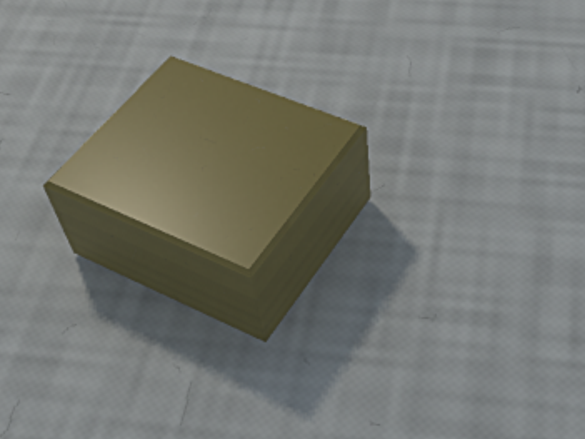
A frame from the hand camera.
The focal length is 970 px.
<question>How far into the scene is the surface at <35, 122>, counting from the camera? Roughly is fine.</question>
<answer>32 cm.</answer>
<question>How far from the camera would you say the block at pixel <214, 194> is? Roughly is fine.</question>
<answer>25 cm.</answer>
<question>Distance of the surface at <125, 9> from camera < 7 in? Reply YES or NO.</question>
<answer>NO.</answer>
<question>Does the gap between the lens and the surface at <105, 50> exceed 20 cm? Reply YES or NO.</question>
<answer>YES.</answer>
